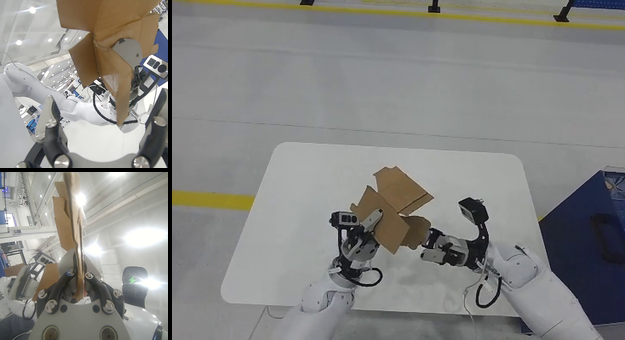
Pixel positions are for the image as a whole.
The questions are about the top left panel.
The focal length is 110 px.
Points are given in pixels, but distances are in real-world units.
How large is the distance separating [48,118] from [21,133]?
1.095 ft

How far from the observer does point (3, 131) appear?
310 millimetres

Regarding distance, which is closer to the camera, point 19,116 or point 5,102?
point 5,102

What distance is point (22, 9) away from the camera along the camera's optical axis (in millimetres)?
4086

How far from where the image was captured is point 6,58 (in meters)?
5.003

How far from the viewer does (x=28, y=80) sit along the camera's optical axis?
496 mm

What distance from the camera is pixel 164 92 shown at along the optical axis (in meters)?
0.083

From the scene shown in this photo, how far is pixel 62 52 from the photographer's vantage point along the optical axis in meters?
6.616

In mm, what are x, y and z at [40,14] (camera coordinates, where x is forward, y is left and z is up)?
(4557, 1661, 2715)

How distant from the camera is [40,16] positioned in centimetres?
459.5

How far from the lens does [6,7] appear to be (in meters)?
3.766

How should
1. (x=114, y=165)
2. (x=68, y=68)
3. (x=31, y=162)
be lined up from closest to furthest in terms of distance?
(x=114, y=165) < (x=31, y=162) < (x=68, y=68)

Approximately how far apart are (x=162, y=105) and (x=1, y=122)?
1.256ft

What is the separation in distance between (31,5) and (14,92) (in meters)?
4.925

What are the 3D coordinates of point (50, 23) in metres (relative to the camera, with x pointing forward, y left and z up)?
(5.097, 1.428, 2.673)

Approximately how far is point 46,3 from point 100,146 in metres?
5.177

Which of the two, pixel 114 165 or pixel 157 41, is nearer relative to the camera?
pixel 114 165

